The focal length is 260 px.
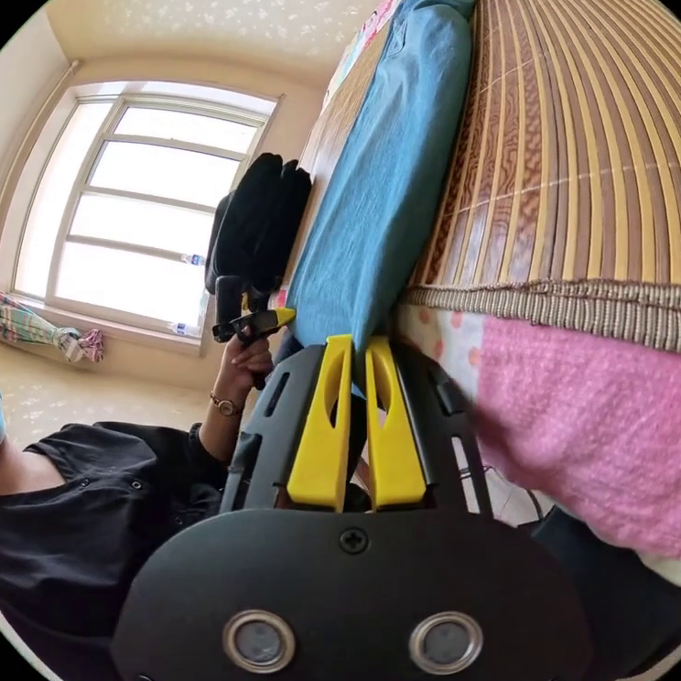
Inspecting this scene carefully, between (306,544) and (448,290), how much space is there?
12.4 cm

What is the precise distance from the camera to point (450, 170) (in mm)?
140

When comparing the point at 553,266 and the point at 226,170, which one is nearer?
the point at 553,266

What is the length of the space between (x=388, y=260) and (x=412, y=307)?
0.108 ft

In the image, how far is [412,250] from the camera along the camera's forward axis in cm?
15.1

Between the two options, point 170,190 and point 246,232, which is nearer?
point 246,232

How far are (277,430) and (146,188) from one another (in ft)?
8.400

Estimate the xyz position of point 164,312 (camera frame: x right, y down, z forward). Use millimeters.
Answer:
(-1451, -231, 1827)

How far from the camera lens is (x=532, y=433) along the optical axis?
7.9cm

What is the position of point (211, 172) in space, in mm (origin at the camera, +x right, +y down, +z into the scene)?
(-1100, -1408, 1747)

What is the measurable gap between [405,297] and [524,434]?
109mm

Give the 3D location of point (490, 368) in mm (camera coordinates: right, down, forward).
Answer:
(64, 12, 98)

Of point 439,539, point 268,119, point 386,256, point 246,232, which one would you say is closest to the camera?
point 439,539

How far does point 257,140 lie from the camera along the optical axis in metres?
1.620

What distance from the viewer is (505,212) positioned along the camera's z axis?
0.092 meters

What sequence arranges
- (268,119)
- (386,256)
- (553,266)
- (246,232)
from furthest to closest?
(268,119) > (246,232) > (386,256) > (553,266)

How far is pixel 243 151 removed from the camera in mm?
1791

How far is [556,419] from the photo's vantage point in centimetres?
6.7

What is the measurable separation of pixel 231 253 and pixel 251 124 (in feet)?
6.771

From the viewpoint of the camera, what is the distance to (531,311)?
76mm

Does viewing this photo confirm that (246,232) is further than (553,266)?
Yes

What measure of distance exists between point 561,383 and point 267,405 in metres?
0.101

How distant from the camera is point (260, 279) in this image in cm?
72.0
